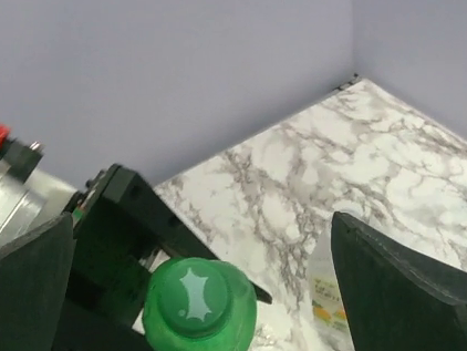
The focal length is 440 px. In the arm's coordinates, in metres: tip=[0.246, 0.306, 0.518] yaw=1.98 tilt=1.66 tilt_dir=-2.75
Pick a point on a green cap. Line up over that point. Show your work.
Green cap: pixel (198, 313)
Going straight down, the gripper lands at: (220, 275)
Offset right in the image ≈ -0.009 m
Offset up in the image ≈ -0.013 m
Image right, in the arm's axes = (cos(yaw), sin(yaw)) = (cos(1.98), sin(1.98)) = (-0.398, 0.917)
Image up, in the arm's axes = (-sin(yaw), cos(yaw)) = (-0.917, -0.398)
Move = offset right × image right + offset up × image up = -0.009 × (-0.398, 0.917) + (-0.013) × (-0.917, -0.398) = (0.016, -0.003) m
Goal = tip + move = (0.246, 0.306) + (0.016, -0.003) = (0.262, 0.303) m
Length of the move = √(0.016² + (-0.003)²) = 0.016 m
Lined up already (within 0.02 m)? 0.016 < 0.02, so yes
